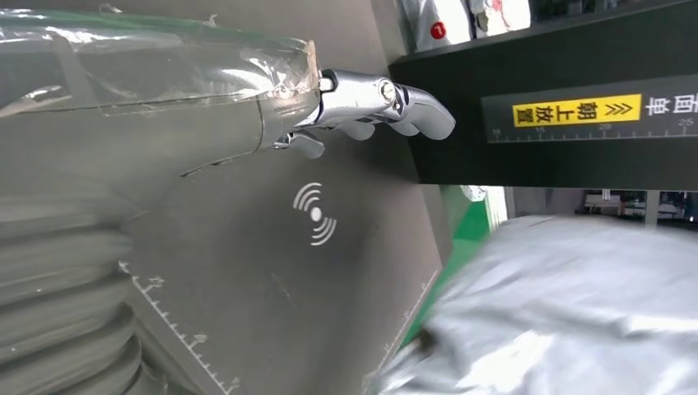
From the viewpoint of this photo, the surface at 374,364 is 36.0 cm away.
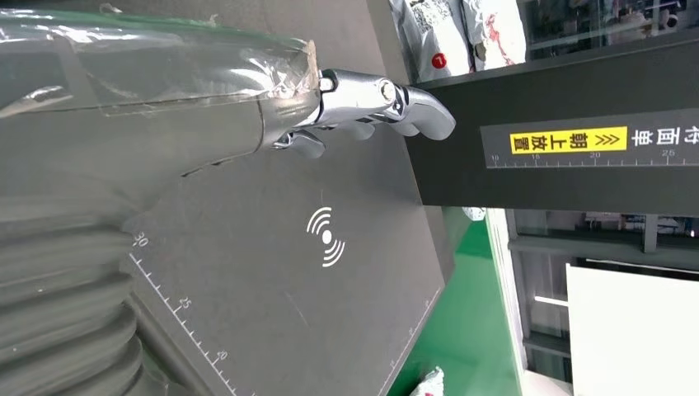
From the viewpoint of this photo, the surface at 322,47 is 29.4 cm away.
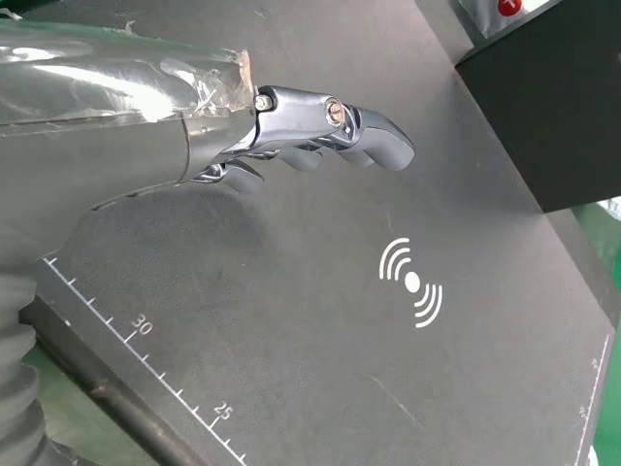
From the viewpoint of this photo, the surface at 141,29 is 17.1 cm away.
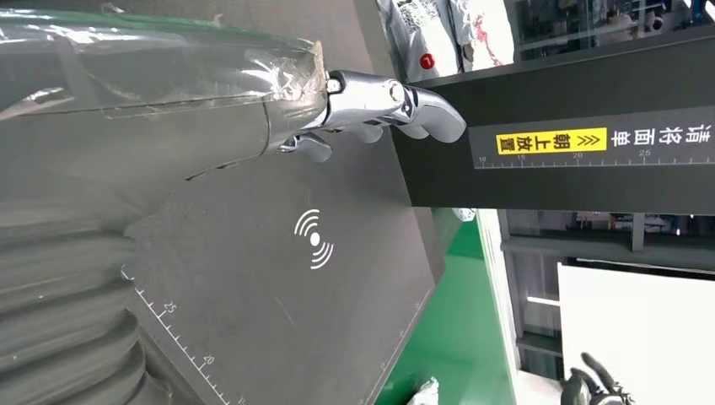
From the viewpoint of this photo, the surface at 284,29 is 27.7 cm away.
